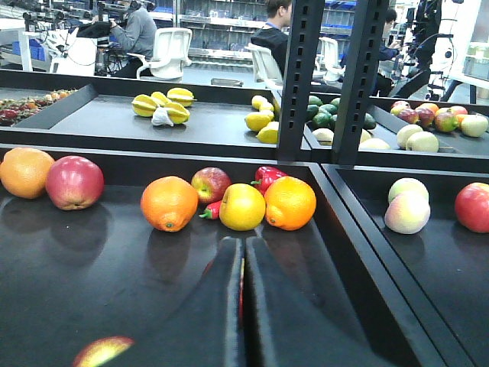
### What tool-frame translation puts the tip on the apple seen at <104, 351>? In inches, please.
left: 4.6 inches, down: 7.5 inches, forward: 5.9 inches

